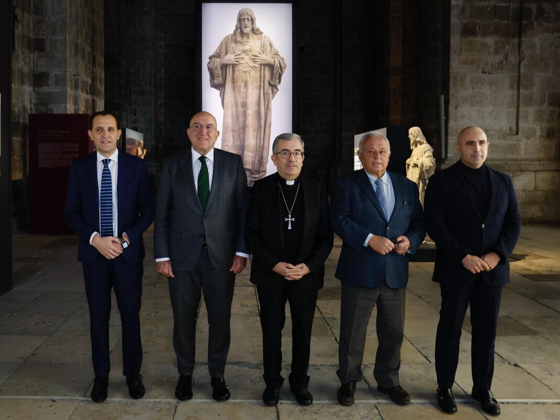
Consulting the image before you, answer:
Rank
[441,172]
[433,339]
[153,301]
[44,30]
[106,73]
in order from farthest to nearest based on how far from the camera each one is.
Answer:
[106,73]
[44,30]
[153,301]
[433,339]
[441,172]

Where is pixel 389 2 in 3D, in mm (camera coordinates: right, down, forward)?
(2906, -5488, 15501)

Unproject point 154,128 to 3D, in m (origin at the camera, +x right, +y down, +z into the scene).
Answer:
(-4.30, -2.79, 19.91)

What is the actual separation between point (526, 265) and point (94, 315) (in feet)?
18.6

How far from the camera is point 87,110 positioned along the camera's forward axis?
37.3 ft

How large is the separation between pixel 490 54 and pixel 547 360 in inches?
347

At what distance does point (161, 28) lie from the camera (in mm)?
20276

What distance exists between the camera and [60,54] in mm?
10294

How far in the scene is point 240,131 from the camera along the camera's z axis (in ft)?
36.8

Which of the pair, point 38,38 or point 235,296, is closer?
point 235,296

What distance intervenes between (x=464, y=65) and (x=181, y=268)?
9580mm

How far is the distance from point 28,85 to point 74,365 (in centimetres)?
798

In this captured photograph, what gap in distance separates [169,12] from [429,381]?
19.3 metres

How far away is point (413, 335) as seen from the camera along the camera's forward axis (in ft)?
14.0

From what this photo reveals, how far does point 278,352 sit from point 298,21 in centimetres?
924

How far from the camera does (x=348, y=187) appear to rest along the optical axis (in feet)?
10.1

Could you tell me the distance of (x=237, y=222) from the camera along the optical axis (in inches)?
126

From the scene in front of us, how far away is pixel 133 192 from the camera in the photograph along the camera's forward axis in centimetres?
314

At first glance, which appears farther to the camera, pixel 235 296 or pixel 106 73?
pixel 106 73

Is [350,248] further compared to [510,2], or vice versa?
[510,2]

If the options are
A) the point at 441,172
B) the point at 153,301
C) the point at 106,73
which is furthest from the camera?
the point at 106,73

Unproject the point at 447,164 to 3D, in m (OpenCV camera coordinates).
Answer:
(3.13, -0.84, 10.90)

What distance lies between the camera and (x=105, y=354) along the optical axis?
10.2 ft
